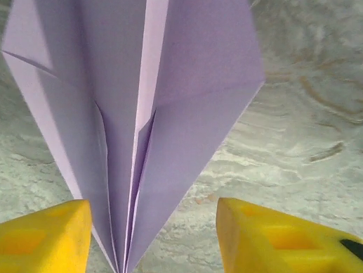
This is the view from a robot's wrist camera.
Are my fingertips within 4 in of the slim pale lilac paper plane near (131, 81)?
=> Yes
